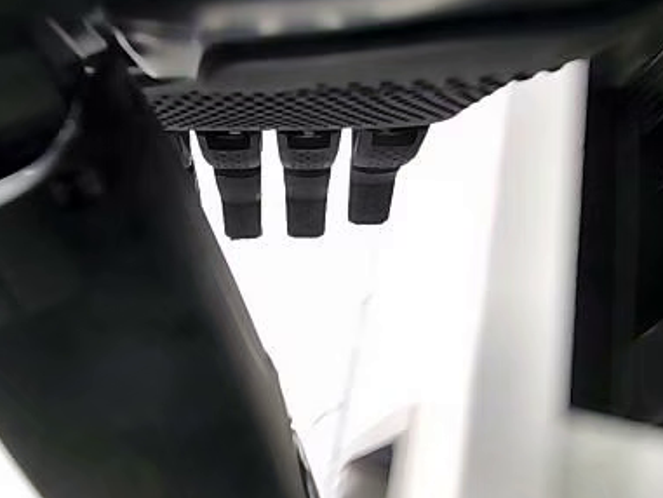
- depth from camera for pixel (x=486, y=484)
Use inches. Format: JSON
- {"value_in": 7.9}
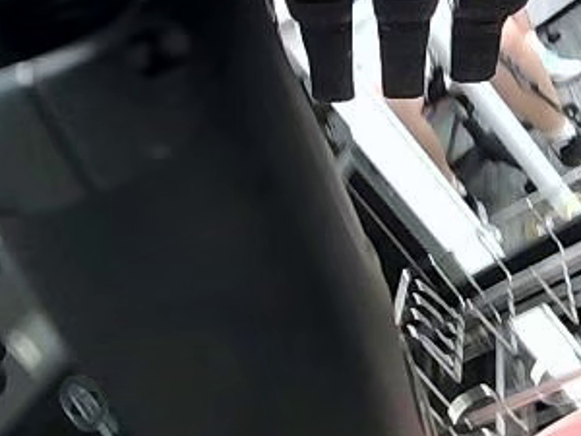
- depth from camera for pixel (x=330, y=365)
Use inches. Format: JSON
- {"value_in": 2.9}
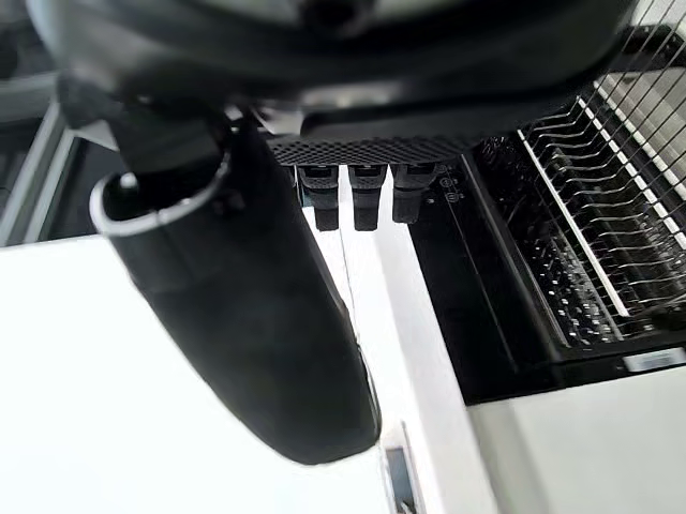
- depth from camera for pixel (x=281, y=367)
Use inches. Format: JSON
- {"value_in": 2.6}
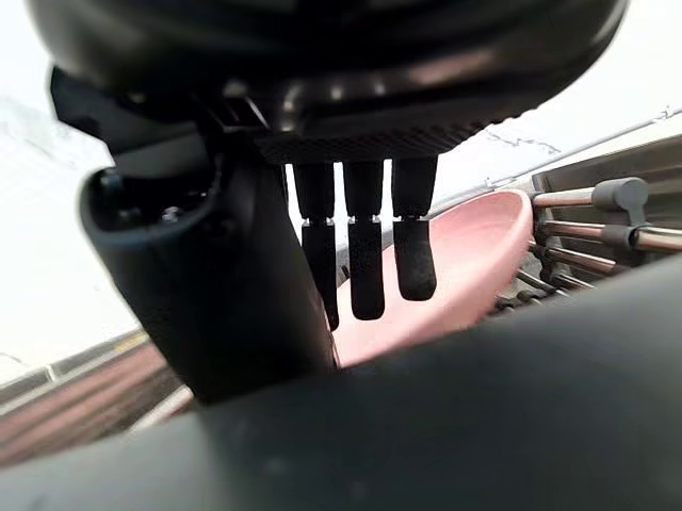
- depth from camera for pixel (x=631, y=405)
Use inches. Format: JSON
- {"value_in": 1.1}
